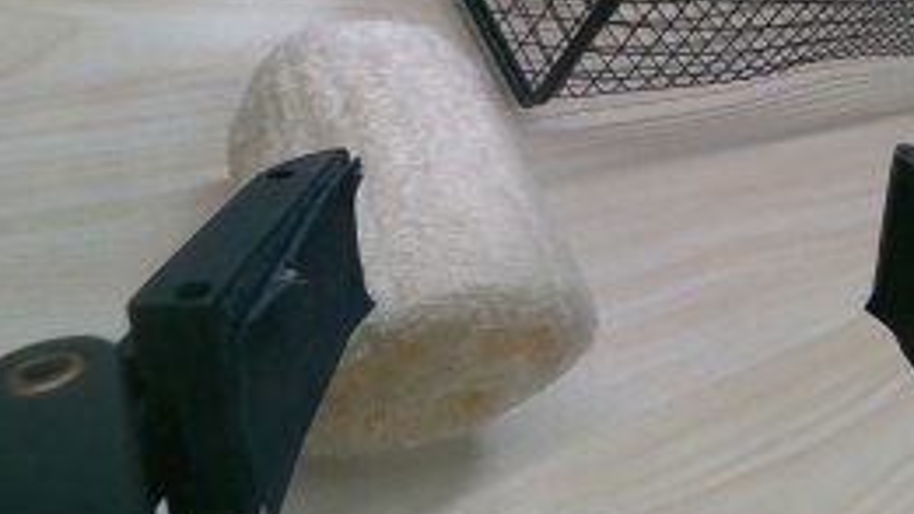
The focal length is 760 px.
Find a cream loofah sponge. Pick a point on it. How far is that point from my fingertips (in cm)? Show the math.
Where the fingertips would meet: pixel (611, 197), depth: about 11.4 cm
Cream loofah sponge: pixel (478, 330), depth: about 13.0 cm
Ahead = object depth - fingertip depth = 13.0 - 11.4 = 1.6 cm
Right of the fingertips: about -2.1 cm
Down from the fingertips: about 2.4 cm
Total distance = sqrt(ahead^2 + right^2 + down^2) = sqrt(1.6^2 + (-2.1)^2 + 2.4^2) = 3.6 cm
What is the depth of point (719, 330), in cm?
23.4
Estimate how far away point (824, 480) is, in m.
0.218
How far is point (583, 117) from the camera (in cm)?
26.4
